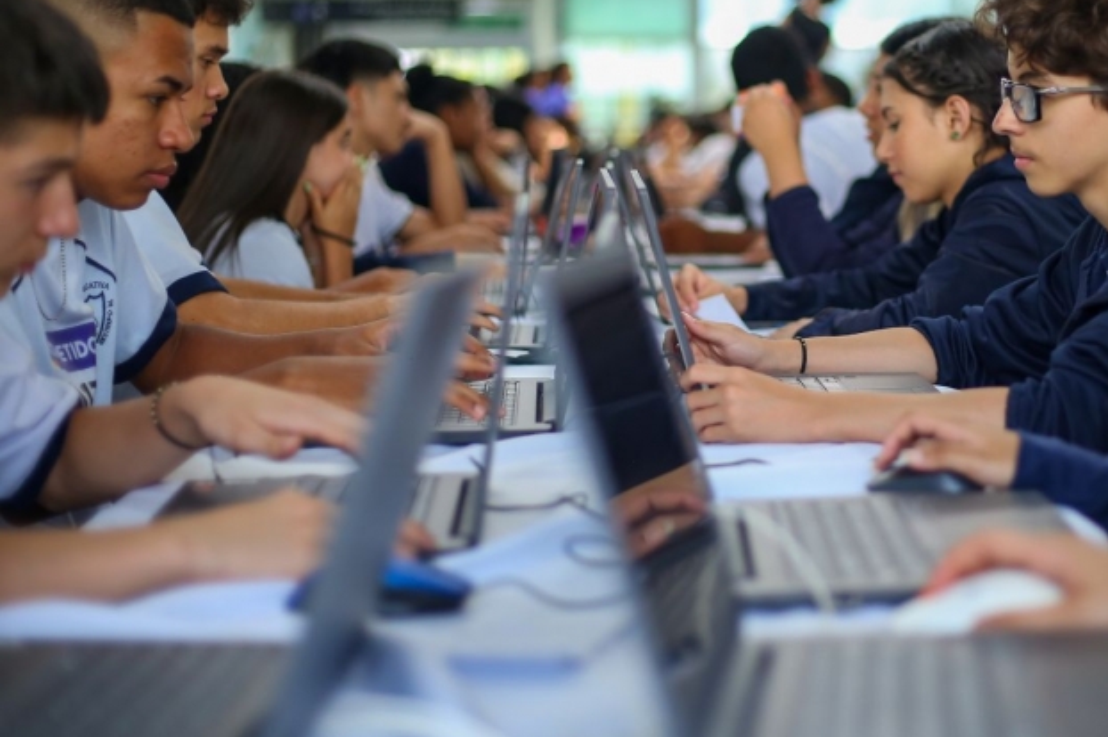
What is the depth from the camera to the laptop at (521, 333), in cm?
180.7
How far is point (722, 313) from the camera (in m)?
2.985
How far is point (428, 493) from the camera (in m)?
1.387
